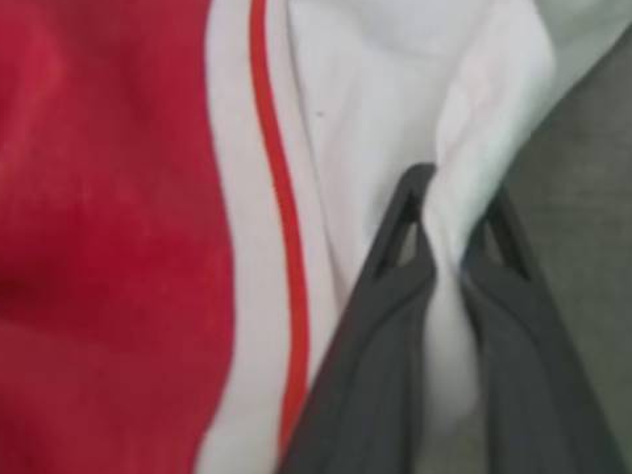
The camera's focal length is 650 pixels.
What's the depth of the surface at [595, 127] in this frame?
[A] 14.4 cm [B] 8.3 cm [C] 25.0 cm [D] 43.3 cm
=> [A] 14.4 cm
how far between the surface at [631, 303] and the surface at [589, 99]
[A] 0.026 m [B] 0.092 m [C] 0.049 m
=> [C] 0.049 m
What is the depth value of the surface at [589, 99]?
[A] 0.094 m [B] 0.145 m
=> [B] 0.145 m
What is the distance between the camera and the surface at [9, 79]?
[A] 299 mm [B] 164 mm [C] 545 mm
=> [B] 164 mm
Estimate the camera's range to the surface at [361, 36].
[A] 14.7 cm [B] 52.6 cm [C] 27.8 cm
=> [A] 14.7 cm
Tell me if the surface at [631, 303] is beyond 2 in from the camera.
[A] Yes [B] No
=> [A] Yes
